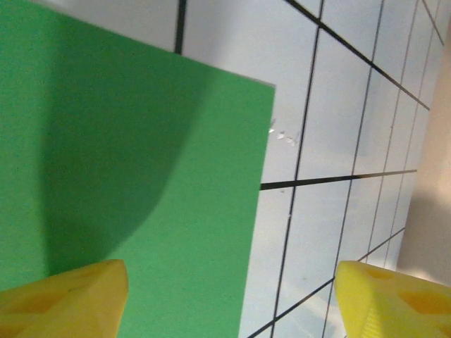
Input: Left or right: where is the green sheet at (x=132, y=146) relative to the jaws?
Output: Horizontally, the green sheet at (x=132, y=146) is offset from the gripper to the left.
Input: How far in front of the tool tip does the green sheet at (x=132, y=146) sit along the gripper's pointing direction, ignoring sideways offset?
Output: The approach depth from the fingertips to the green sheet at (x=132, y=146) is about 22 millimeters.
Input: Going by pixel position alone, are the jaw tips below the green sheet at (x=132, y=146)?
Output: Yes.
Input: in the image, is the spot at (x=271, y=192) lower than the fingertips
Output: No.
